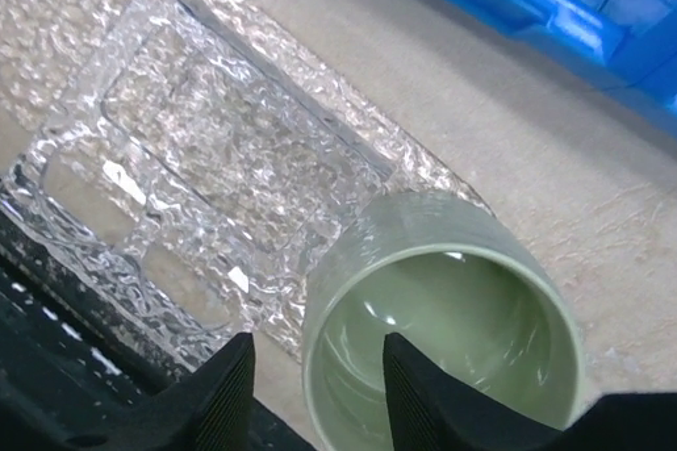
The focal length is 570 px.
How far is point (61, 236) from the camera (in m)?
0.281
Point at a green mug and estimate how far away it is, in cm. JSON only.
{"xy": [427, 275], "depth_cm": 26.8}
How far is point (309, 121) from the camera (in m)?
0.265
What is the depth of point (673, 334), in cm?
26.7
